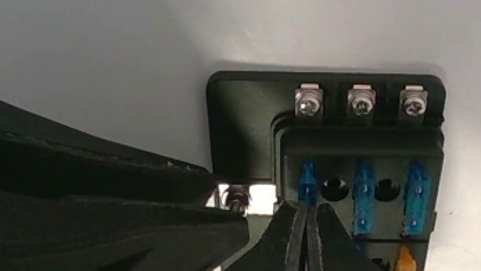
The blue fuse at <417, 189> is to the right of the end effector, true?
yes
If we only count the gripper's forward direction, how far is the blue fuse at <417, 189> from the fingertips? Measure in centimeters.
roughly 0.6 centimeters
